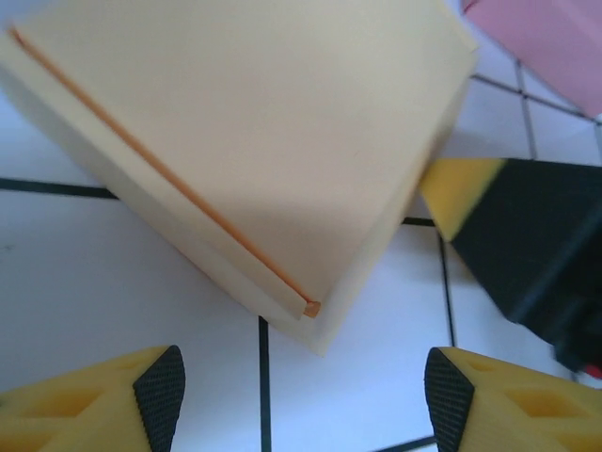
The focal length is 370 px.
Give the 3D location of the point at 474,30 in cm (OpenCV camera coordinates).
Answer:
(11.8, -13.3, 24.8)

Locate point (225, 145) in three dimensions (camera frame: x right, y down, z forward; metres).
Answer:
(-0.021, -0.023, 0.104)

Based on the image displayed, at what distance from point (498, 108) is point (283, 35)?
18.3cm

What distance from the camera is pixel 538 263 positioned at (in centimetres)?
12.1

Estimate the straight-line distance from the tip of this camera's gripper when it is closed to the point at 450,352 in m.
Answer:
0.04

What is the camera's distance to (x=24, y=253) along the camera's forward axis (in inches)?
4.34

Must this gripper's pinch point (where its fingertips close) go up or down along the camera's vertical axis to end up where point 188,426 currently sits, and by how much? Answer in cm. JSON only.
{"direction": "down", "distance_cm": 3.1}

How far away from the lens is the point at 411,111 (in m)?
0.14

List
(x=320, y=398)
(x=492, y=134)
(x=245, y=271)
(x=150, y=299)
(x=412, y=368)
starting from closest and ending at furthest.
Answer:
(x=245, y=271)
(x=150, y=299)
(x=320, y=398)
(x=412, y=368)
(x=492, y=134)

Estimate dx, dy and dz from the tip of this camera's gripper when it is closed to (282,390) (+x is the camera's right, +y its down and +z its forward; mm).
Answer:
(-8, 26, 44)

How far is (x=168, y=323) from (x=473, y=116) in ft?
0.69

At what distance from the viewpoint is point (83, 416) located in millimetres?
59

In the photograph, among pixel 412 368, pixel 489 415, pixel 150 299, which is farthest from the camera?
pixel 412 368

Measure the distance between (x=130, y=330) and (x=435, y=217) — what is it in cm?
11.9

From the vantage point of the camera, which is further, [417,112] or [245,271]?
[417,112]

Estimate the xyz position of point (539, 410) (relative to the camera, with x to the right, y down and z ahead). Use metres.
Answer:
(0.046, 0.035, 0.071)

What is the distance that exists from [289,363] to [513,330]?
0.14 meters

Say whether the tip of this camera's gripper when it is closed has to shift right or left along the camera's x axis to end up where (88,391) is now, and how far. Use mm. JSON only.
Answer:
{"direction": "left", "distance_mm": 41}

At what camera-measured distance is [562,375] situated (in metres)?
0.22

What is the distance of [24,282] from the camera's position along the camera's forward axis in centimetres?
10.9

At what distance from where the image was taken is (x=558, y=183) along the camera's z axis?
0.387 ft

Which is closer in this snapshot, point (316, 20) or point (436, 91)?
point (316, 20)

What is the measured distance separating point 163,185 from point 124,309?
0.161 ft

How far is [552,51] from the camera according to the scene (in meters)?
0.25

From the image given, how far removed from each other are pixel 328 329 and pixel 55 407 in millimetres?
98

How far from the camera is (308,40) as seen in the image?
0.12 m

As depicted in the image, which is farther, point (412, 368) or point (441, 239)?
point (441, 239)
